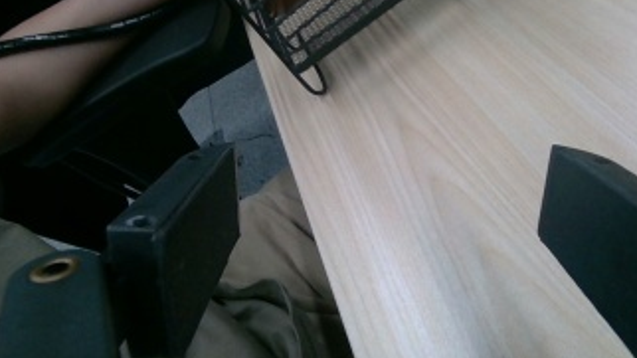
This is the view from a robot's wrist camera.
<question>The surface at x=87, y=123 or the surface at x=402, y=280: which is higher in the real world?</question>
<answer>the surface at x=87, y=123</answer>
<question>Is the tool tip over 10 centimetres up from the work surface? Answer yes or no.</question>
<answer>no</answer>
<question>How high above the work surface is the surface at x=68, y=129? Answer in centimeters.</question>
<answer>about 3.3 centimetres</answer>
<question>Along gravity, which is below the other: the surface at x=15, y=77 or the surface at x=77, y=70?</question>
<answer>the surface at x=77, y=70</answer>
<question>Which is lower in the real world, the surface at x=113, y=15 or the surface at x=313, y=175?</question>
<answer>the surface at x=313, y=175</answer>
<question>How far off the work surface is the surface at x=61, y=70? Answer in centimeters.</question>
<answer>about 7.2 centimetres</answer>
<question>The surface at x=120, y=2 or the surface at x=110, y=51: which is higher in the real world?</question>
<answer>the surface at x=120, y=2</answer>
